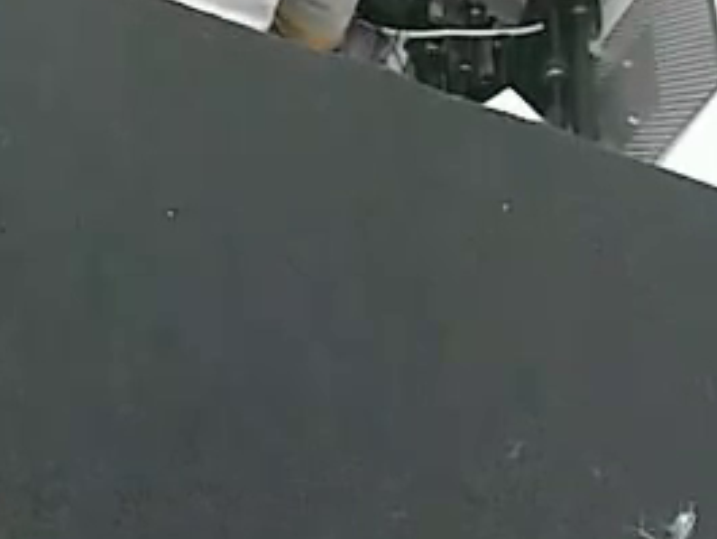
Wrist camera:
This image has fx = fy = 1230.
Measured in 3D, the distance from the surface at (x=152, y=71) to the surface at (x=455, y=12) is 117 centimeters.
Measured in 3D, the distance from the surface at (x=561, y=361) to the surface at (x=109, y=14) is 20 centimeters.
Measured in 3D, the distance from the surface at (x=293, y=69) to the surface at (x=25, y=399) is 18 centimeters.
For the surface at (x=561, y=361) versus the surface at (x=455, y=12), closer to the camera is the surface at (x=561, y=361).
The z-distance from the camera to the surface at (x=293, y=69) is 47 centimeters.
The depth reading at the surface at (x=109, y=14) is 45 centimeters.
